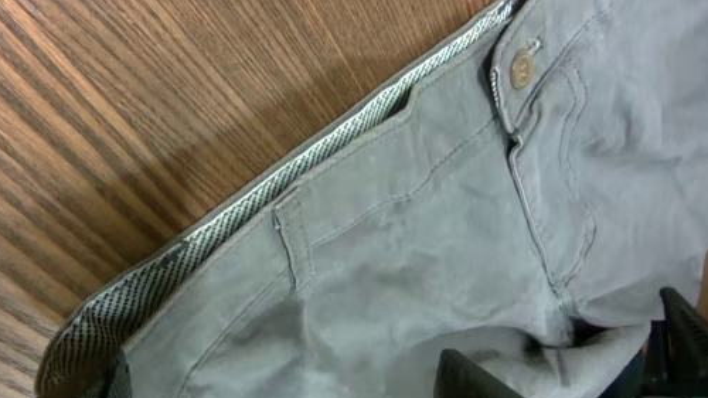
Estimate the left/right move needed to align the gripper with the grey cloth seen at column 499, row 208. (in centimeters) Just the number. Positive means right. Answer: 10.7
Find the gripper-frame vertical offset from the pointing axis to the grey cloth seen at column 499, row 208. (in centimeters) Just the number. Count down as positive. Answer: 2.9
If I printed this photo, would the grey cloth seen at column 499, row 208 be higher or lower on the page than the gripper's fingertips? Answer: higher
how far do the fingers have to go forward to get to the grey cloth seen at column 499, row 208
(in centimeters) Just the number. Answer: 13.7
